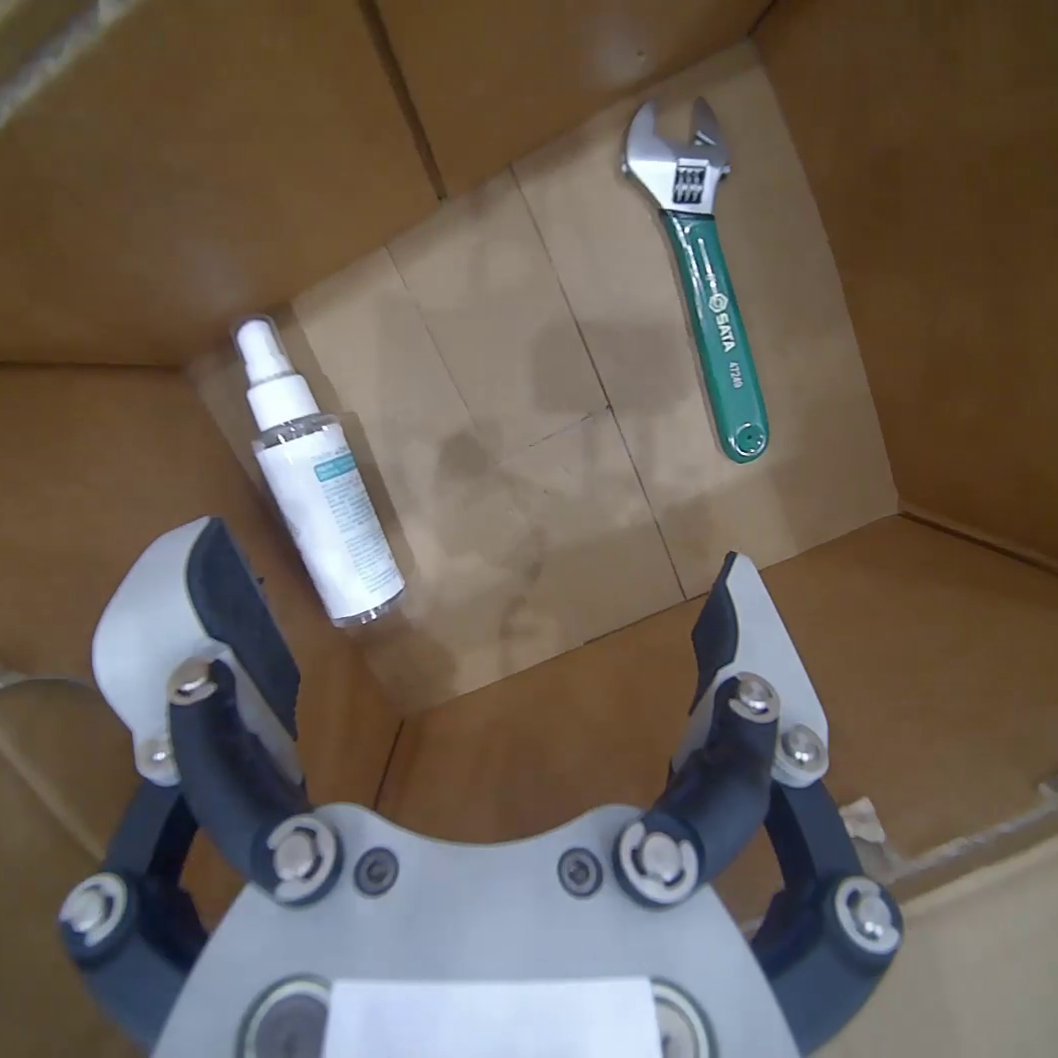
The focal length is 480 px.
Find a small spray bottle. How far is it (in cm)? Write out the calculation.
Pixel: (314, 479)
Edge pixels: (247, 319), (373, 621)
Apparent size = √((373 - 247)² + (621 - 319)²) = 327 px
True size ≈ 14.3 cm
Distance = focal length · true size / apparent size = 480 · 14.3 / 327 = 21.0 cm
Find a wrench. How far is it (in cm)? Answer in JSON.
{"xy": [708, 301], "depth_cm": 20.2}
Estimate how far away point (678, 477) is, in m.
0.23
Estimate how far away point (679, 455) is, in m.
0.23
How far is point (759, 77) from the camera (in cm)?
17.9
